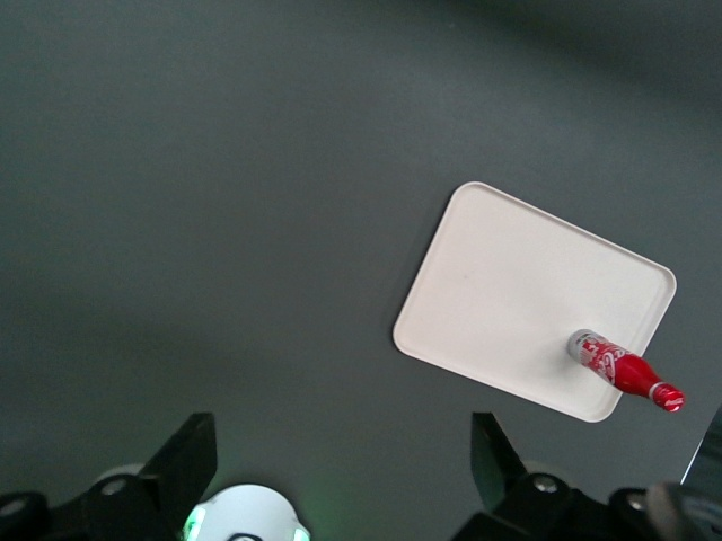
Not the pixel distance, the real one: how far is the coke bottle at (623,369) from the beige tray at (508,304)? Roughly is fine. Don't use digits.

One hundred sixty-four millimetres.

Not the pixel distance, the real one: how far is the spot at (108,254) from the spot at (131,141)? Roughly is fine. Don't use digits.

One hundred forty-eight millimetres.

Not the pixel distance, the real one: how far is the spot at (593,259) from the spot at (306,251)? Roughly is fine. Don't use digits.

Four hundred fourteen millimetres.

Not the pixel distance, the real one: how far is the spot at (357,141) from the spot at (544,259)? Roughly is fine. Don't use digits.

Three hundred twelve millimetres.

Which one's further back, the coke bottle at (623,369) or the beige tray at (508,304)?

The beige tray.

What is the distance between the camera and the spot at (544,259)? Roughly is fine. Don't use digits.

Six hundred twenty millimetres.

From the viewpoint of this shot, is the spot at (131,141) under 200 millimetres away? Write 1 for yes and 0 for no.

0

